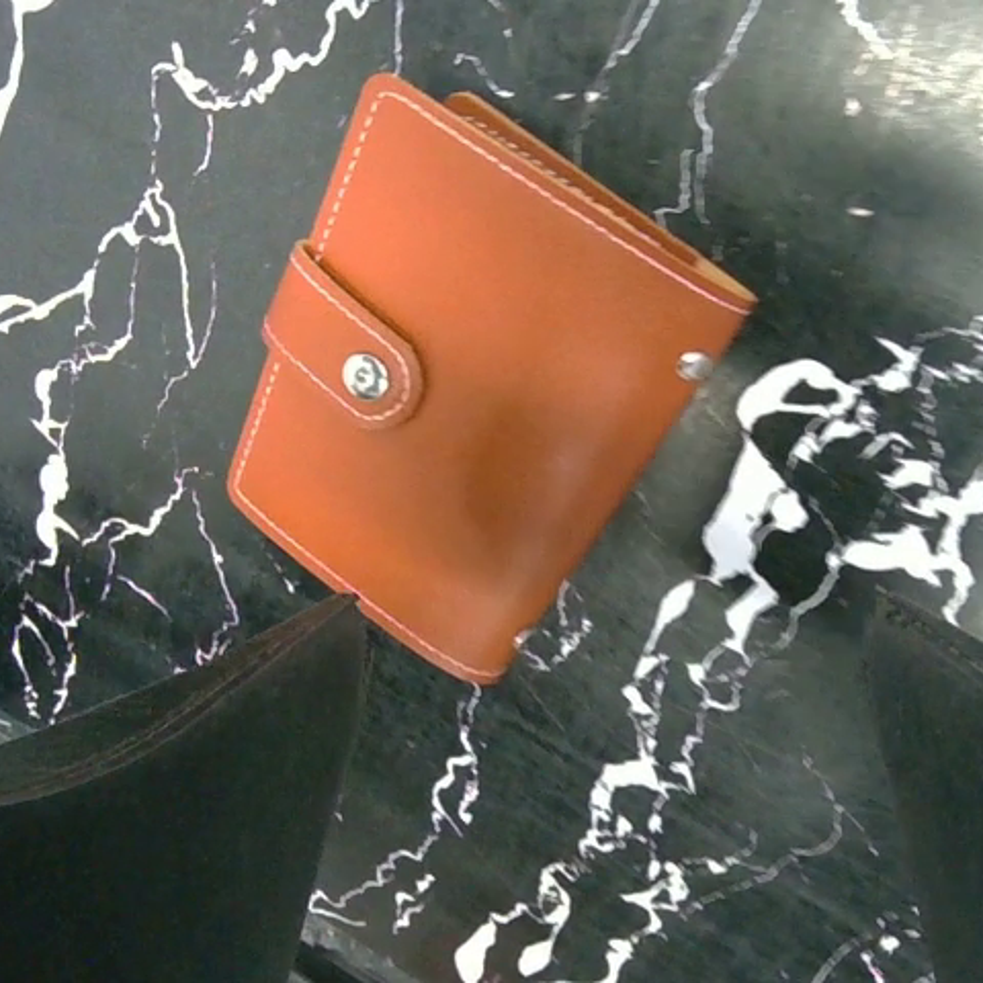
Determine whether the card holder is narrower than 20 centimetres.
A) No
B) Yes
B) Yes
